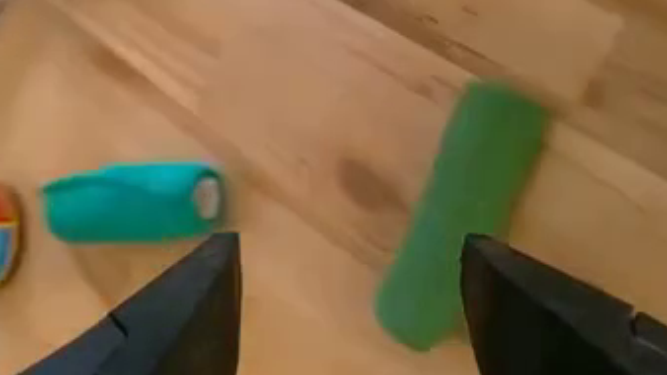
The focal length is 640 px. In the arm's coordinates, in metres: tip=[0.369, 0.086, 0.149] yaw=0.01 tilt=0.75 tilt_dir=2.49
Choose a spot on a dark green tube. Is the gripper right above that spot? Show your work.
Dark green tube: at (456, 216)
Spot straight below the gripper: (586, 225)
Gap right in the picture ≈ -0.041 m
Gap up in the picture ≈ 0.003 m
Picture right, in the arm's axes = (cos(yaw), sin(yaw)) = (cos(0.01), sin(0.01)) = (1.000, 0.010)
Picture up, in the arm's axes = (-sin(yaw), cos(yaw)) = (-0.010, 1.000)
Move = gap right * picture right + gap up * picture up = -0.041 * (1.000, 0.010) + 0.003 * (-0.010, 1.000) = (-0.041, 0.003) m
Goal = tip + move = (0.369, 0.086) + (-0.041, 0.003) = (0.328, 0.089) m
Distance to move = sqrt((-0.041)^2 + 0.003^2) = 0.041 m
Lined up (within 0.02 m)? 0.041 >= 0.02, so no
